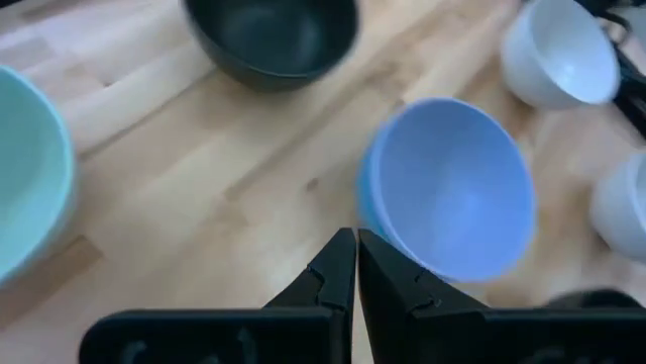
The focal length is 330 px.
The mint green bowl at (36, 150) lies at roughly 225 mm from the camera.
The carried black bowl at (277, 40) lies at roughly 322 mm from the camera.
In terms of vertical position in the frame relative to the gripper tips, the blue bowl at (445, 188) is further up.
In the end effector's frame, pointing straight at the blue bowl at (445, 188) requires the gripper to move down.
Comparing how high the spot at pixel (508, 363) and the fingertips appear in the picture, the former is lower.
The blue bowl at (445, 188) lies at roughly 328 mm from the camera.
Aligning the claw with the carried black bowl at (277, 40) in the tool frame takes 59 mm left and 79 mm up.
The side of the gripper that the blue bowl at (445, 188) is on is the right.
